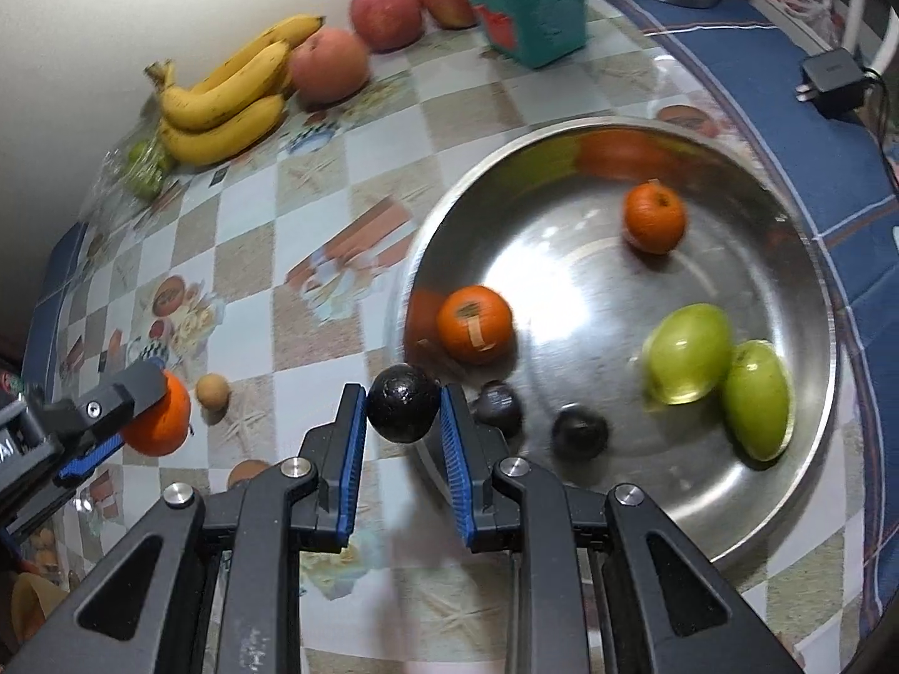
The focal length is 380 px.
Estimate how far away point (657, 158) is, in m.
0.170
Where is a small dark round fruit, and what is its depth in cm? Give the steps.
Position in the image: (401, 408)
Endpoints: (369, 389), (435, 417)
Apparent size = √((435 − 369)² + (417 − 389)²) = 72 px
Actual size ≈ 2.3 cm
Distance from the camera = focal length × actual size / apparent size = 380 × 2.3 / 72 = 12.1 cm
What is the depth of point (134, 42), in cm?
32.4
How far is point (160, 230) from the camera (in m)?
0.360
